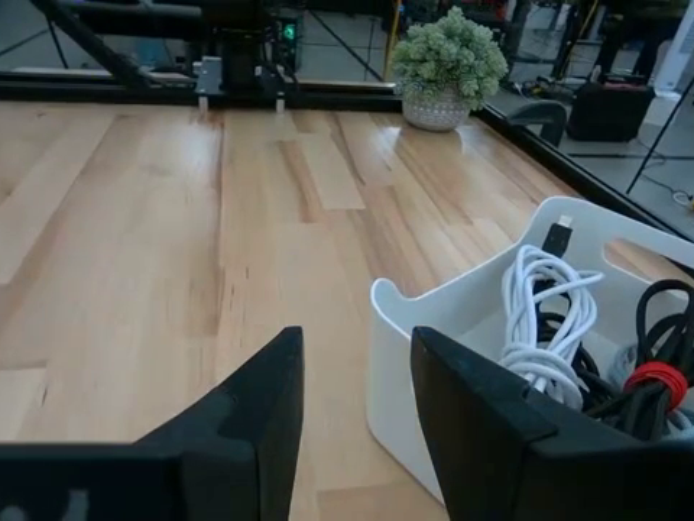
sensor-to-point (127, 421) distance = 22.3 cm.
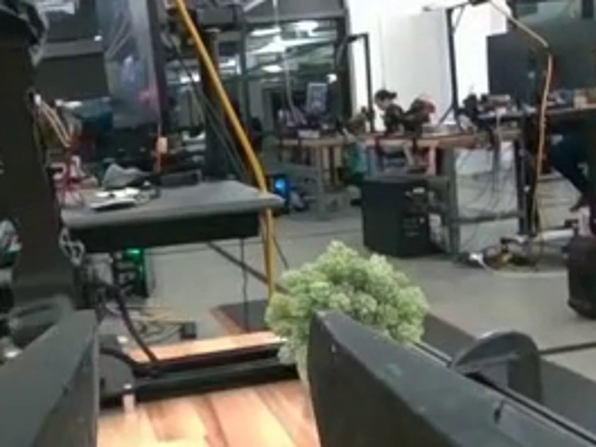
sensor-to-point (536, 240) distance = 481.5 cm.
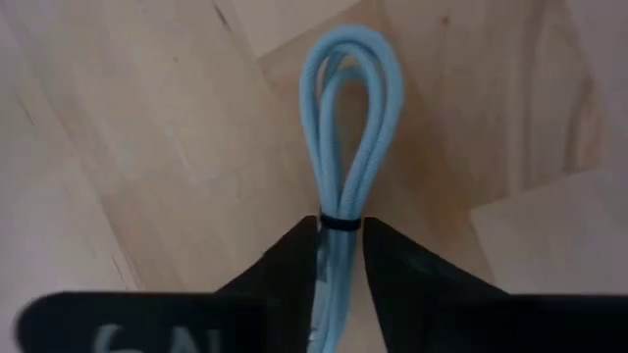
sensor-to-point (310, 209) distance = 12.3 cm.
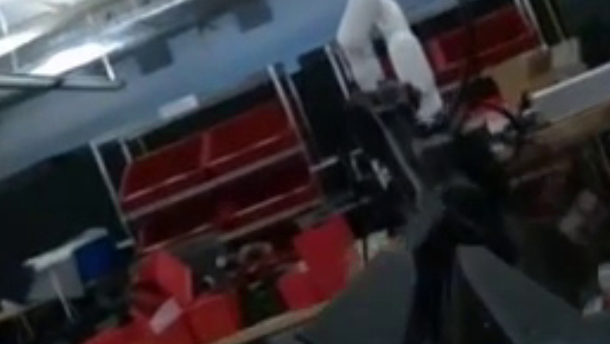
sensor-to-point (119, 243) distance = 418.0 cm.
